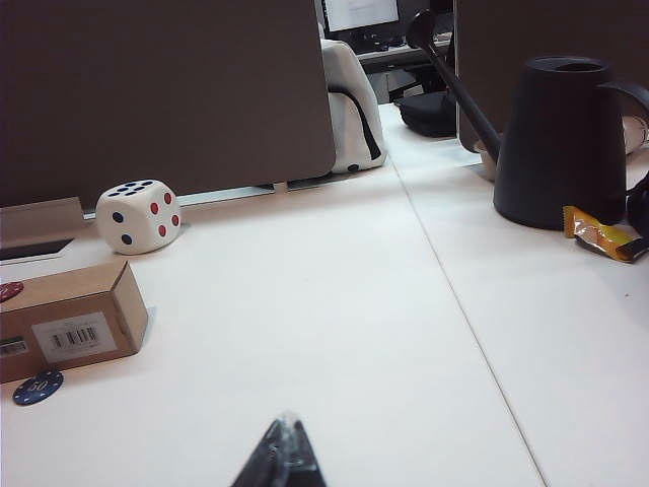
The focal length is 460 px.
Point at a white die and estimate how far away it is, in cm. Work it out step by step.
Position in the image: (138, 212)
Opposite edges: (129, 183), (146, 251)
Apparent size = sqrt((146 - 129)^2 + (251 - 183)^2) = 70 px
Real size: about 9.9 cm
Depth = focal length * real size / apparent size = 460 * 9.9 / 70 = 65.1 cm
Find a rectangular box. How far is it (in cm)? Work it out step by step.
Position in the image: (82, 317)
Opposite edges: (58, 274), (77, 366)
Apparent size = sqrt((77 - 58)^2 + (366 - 274)^2) = 94 px
Real size: about 8.8 cm
Depth = focal length * real size / apparent size = 460 * 8.8 / 94 = 43.1 cm
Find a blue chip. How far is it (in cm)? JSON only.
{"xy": [42, 386], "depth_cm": 39.0}
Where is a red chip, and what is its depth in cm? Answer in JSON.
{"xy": [10, 289], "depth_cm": 41.6}
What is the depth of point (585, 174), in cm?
48.5
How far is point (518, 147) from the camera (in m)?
0.522
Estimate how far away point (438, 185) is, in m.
0.704
